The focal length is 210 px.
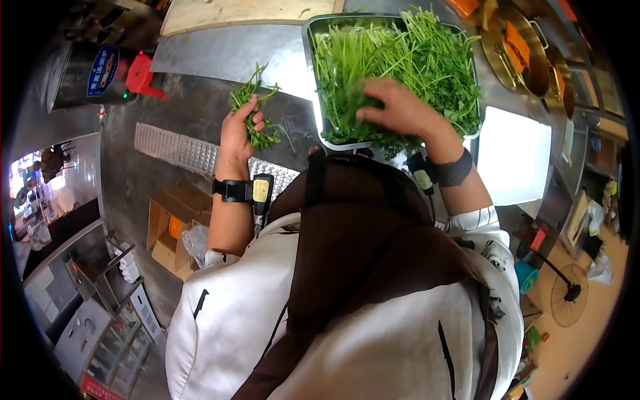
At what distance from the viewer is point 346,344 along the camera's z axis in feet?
0.368

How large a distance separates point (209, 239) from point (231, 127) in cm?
19.5

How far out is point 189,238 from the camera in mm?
957

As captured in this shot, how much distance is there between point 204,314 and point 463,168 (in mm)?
352

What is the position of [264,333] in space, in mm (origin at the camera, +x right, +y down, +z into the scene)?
(-46, 111, 130)

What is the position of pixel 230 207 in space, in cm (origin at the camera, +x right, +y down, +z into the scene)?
(-15.2, 2.3, 31.7)

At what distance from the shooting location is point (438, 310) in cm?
12.7

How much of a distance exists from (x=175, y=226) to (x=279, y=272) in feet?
5.124

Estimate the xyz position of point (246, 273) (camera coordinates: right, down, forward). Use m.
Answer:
(-0.060, 0.064, 0.148)

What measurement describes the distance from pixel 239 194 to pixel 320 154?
220 millimetres

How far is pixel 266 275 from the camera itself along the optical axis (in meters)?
0.148

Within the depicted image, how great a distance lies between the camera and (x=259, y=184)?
1.095 feet

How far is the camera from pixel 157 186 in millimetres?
1241

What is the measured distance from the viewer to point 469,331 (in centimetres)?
10.7

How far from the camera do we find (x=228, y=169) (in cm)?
31.1

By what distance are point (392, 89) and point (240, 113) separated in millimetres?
247

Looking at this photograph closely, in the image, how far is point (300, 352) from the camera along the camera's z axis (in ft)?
0.378

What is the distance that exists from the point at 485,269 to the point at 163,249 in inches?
70.42
